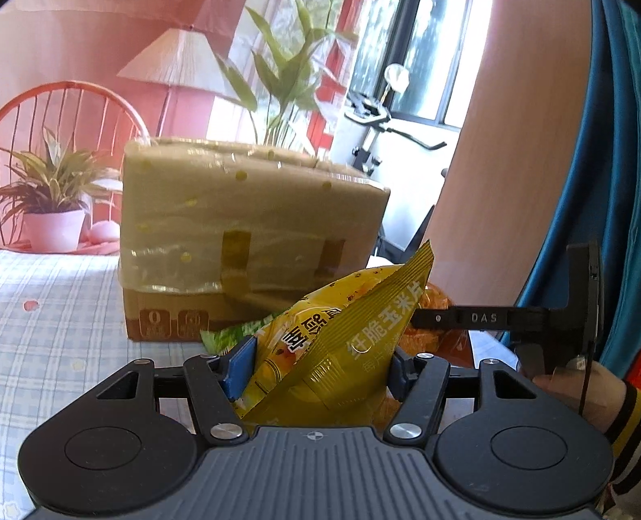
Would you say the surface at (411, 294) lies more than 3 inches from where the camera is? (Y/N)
Y
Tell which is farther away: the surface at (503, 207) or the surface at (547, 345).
surface at (503, 207)
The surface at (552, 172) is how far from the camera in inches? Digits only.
17.5
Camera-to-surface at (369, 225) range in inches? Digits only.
14.2
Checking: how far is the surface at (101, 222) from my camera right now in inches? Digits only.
19.7
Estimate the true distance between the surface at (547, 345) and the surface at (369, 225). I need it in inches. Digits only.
9.4
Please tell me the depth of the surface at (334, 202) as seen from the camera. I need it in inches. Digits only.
12.7
